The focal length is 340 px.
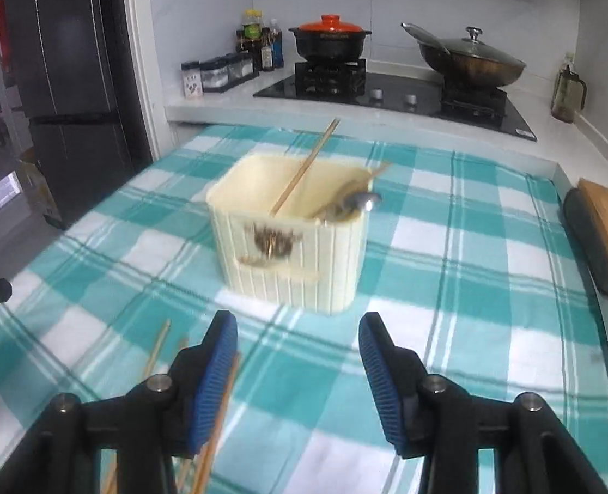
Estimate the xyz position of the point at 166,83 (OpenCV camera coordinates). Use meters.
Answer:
(-0.395, -0.466, 0.821)

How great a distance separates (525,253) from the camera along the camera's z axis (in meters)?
0.426

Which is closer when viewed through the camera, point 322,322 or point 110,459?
point 110,459

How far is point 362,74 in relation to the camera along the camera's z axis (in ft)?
3.078

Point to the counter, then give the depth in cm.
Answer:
(466,235), 46.5 cm

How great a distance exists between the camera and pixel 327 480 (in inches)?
9.12

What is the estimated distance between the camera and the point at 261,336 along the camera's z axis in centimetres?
35.0

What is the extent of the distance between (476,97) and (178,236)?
31.84 inches

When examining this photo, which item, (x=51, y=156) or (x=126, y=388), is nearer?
(x=126, y=388)

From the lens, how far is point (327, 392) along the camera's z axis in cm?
29.8

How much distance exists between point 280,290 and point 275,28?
112.1 centimetres

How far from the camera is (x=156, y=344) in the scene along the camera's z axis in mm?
336

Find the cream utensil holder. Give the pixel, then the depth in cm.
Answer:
(291, 235), 30.8 cm

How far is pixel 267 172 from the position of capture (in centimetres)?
40.9

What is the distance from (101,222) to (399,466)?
0.565 metres

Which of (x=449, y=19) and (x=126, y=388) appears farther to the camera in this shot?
(x=449, y=19)

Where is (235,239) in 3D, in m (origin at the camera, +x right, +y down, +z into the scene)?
(-0.069, -0.007, 0.335)

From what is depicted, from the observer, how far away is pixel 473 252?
437mm
